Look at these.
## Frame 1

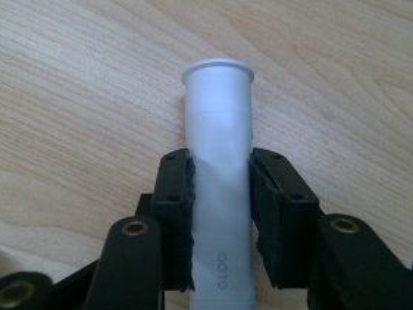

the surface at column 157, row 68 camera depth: 5.2 inches
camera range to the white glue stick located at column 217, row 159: 3.4 inches
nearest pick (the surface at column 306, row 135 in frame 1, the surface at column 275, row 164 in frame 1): the surface at column 275, row 164 in frame 1
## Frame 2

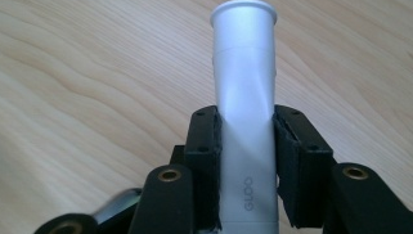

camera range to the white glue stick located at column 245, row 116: 3.3 inches
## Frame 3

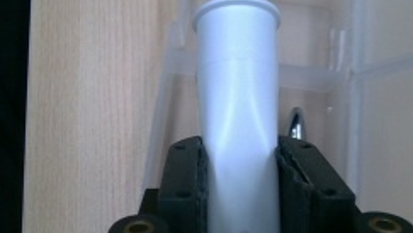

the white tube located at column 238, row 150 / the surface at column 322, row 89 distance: 3.4 inches
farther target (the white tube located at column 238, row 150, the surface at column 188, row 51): the surface at column 188, row 51
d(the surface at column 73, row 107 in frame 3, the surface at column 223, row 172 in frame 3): 3.7 inches
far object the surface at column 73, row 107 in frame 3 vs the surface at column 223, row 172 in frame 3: the surface at column 73, row 107 in frame 3
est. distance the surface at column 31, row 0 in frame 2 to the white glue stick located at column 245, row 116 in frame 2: 9.1 inches
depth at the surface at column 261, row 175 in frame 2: 3.2 inches
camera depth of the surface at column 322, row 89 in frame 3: 6.3 inches
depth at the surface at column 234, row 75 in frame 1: 3.4 inches
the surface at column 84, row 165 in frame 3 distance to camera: 5.8 inches
